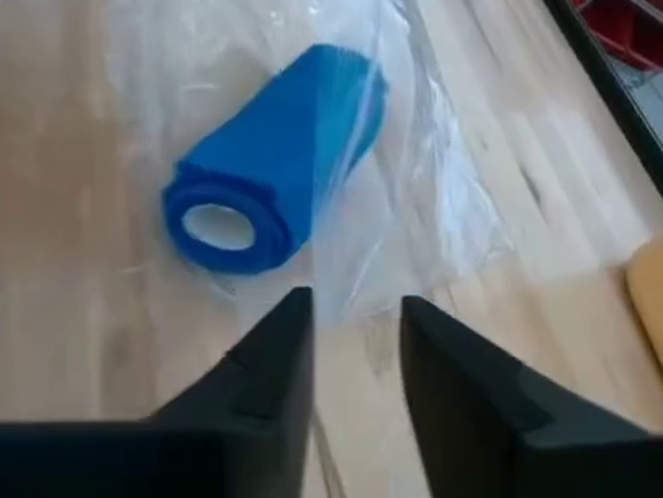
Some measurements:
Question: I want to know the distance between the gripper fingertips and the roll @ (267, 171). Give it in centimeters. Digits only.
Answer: 6

